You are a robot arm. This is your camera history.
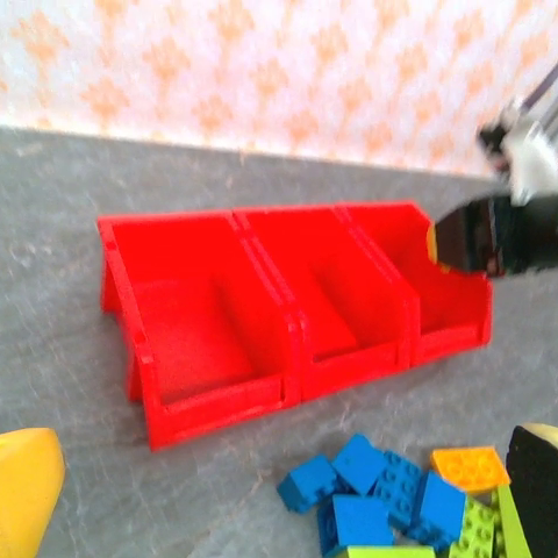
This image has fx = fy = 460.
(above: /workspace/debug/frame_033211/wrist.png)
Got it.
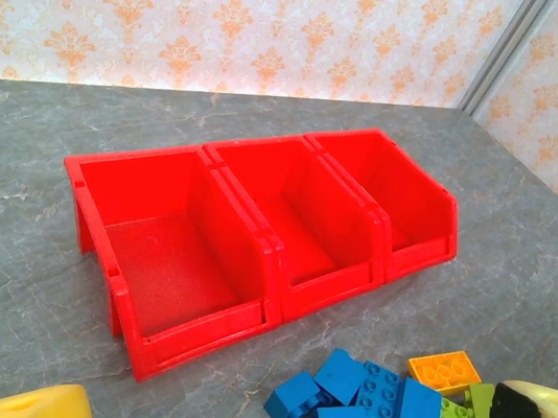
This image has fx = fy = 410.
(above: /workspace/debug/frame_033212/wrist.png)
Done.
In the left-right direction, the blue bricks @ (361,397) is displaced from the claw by 59 millimeters right.
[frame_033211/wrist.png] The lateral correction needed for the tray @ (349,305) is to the right.
